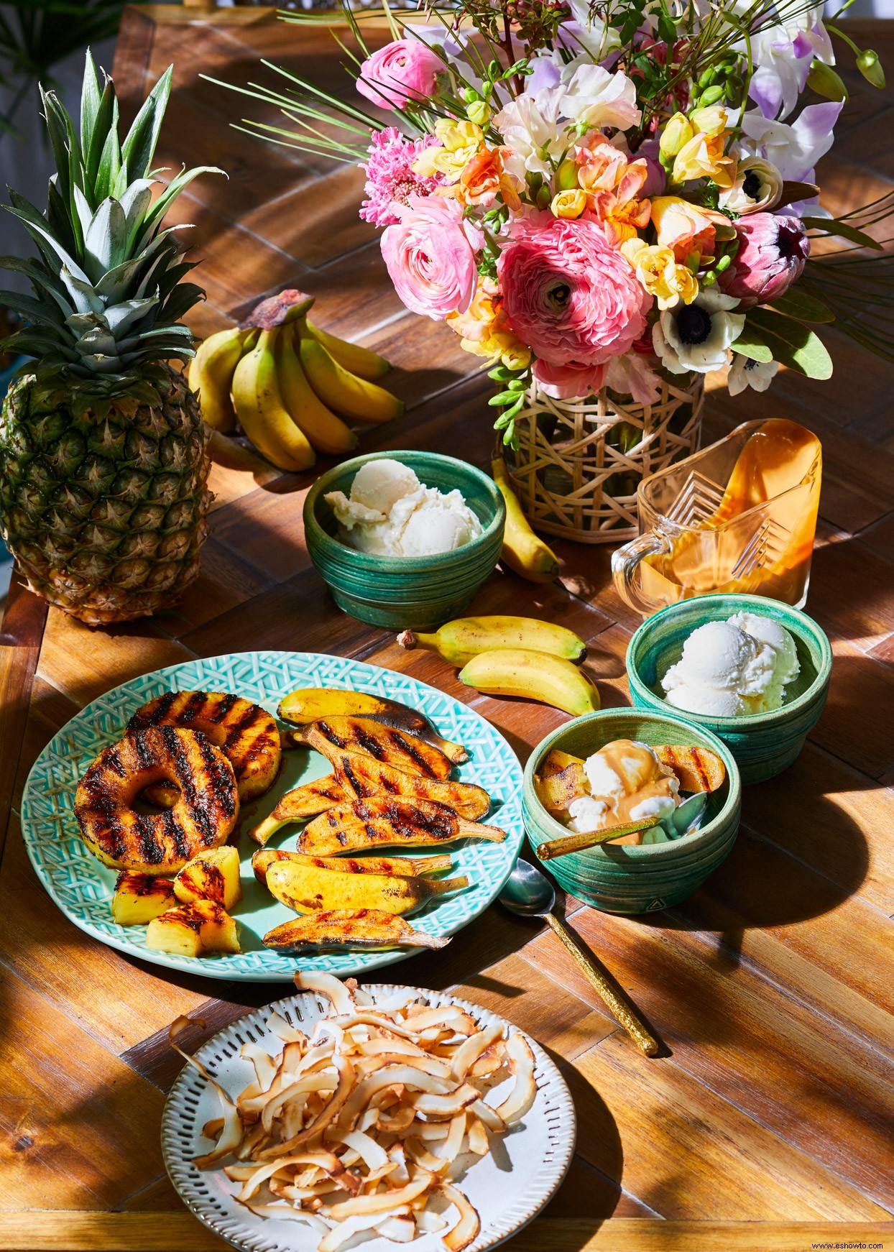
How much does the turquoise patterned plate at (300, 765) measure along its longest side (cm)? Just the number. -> 28.5
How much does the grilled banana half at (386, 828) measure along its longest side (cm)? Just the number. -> 11.3
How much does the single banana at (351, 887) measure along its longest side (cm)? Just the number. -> 10.7
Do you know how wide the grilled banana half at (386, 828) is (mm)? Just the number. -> 26
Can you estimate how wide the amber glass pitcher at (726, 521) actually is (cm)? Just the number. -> 11.3
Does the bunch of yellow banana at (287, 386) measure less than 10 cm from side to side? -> Nope
